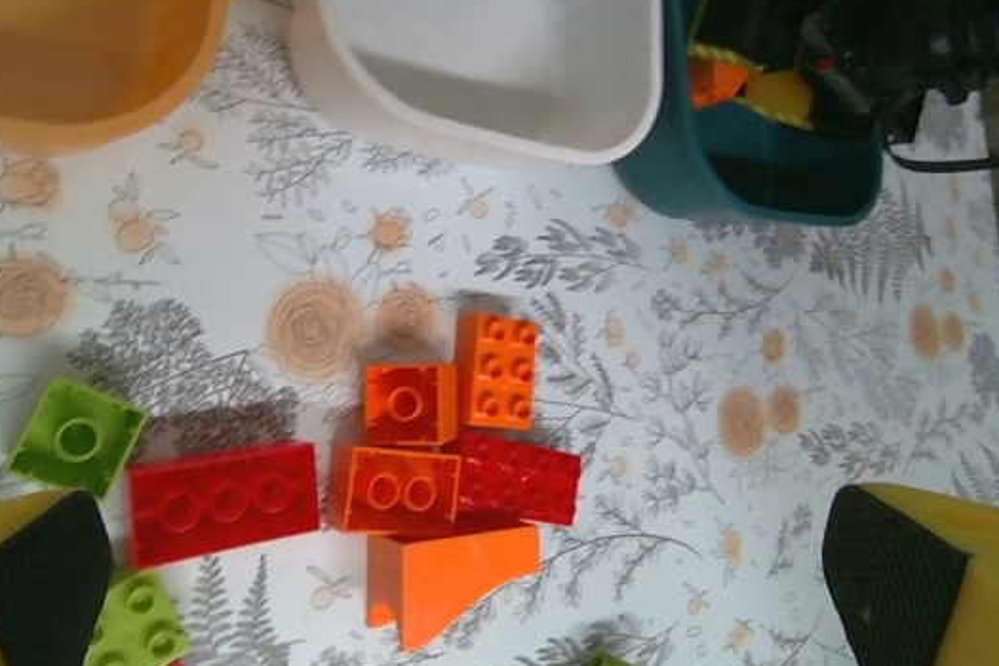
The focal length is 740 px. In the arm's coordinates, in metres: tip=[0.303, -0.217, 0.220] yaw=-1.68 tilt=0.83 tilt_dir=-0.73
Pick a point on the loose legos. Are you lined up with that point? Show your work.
Loose legos: at (406, 488)
Spot straight below the gripper: (156, 443)
Error right in the picture ≈ 0.090 m
Error up in the picture ≈ -0.019 m
Picture right, in the arm's axes = (cos(yaw), sin(yaw)) = (cos(-1.68), sin(-1.68)) = (-0.109, -0.994)
Picture up, in the arm's axes = (-sin(yaw), cos(yaw)) = (0.994, -0.109)
Move = error right × picture right + error up × picture up = 0.090 × (-0.109, -0.994) + (-0.019) × (0.994, -0.109) = (-0.029, -0.087) m
Target = tip + move = (0.303, -0.217) + (-0.029, -0.087) = (0.274, -0.304) m
Distance to move = √((-0.029)² + (-0.087)²) = 0.092 m
Lined up (within 0.02 m)? 0.092 ≥ 0.02, so no
